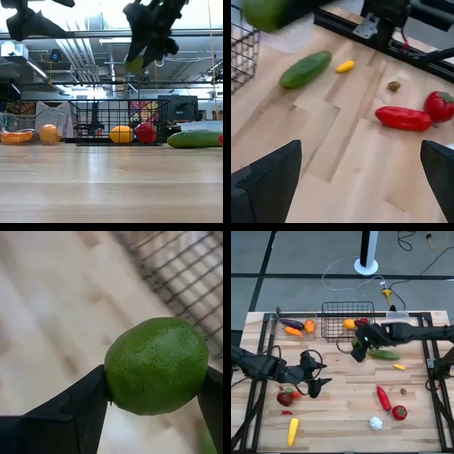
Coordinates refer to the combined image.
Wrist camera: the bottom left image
Query: Robot, how far are your fingertips from the green lime near (156, 365)?
1. 0.6cm
2. 1.7cm
3. 2.8cm
4. 1.0cm
Result: 3
